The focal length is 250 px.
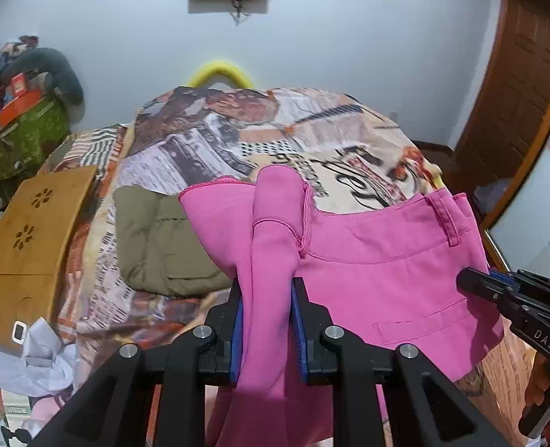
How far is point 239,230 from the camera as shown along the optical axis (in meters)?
0.123

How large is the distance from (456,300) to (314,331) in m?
0.153

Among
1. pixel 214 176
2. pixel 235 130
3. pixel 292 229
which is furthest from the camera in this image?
pixel 235 130

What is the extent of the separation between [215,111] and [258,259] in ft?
1.912

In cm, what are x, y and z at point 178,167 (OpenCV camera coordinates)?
(-21.0, -12.2, 49.5)

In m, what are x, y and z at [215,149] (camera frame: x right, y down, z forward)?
(-0.140, -0.175, 0.553)

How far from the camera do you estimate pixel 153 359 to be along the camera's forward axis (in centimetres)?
6.6

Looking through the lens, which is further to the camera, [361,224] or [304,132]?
[304,132]

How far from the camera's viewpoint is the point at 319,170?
46.4 cm

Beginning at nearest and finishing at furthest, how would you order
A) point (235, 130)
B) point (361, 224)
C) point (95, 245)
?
point (361, 224)
point (95, 245)
point (235, 130)

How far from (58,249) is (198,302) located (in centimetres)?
33.5

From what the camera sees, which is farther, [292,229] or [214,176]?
[214,176]

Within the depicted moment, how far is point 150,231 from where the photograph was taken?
363 mm

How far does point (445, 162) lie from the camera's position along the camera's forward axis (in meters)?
1.819

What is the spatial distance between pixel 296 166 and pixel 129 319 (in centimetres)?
40.6

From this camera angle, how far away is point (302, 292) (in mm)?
105

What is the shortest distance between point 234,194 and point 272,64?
1391 mm

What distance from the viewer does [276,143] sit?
0.583m

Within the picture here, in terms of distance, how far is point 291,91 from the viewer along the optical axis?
0.663 metres

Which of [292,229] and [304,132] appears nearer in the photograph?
[292,229]

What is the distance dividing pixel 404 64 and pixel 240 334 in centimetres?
191.8

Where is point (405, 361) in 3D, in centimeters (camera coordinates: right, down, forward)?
(4.2, 4.4, 6.2)

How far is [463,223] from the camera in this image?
161 millimetres
